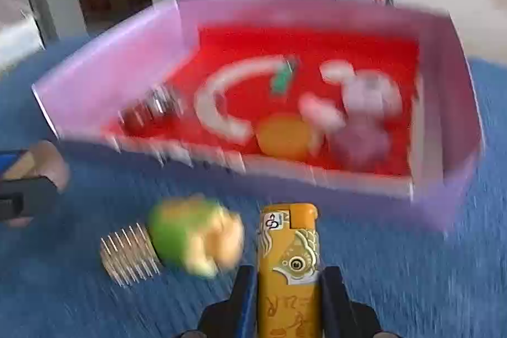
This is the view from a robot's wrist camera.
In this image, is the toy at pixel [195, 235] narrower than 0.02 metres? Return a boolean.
False
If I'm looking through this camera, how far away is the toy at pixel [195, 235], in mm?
158 millimetres.
